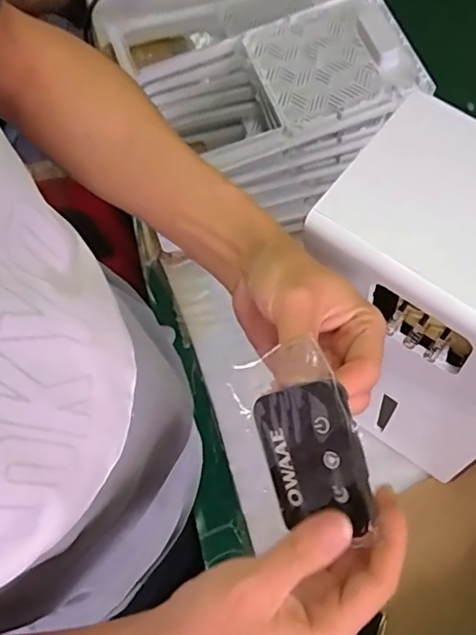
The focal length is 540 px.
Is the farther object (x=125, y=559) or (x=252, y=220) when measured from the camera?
(x=125, y=559)

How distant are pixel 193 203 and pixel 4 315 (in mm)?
176

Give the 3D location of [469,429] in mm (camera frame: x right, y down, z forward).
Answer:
(204, 99, 442)

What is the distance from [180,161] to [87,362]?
0.17 m

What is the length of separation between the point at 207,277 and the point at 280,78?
0.26 metres

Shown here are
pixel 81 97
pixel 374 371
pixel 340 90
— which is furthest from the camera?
pixel 340 90

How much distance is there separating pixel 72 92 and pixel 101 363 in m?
0.20

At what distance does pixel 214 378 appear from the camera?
713 mm

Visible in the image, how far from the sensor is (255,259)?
0.35 meters

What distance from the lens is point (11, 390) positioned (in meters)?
0.25

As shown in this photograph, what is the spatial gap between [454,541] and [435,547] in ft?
0.08

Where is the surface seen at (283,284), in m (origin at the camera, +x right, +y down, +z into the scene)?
(0.028, -0.015, 0.318)

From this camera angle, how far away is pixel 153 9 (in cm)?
103.1

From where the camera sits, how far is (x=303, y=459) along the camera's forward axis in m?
0.28

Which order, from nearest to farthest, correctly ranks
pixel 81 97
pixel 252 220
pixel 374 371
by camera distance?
pixel 374 371, pixel 252 220, pixel 81 97

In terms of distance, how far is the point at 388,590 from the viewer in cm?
24.8

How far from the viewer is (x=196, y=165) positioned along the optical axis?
0.40m

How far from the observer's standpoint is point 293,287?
313mm

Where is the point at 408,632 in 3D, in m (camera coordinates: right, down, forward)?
(0.193, 0.357, 0.534)

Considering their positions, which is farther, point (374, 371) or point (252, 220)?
point (252, 220)

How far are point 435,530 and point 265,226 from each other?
0.43m

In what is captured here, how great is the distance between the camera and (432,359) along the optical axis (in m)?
0.39
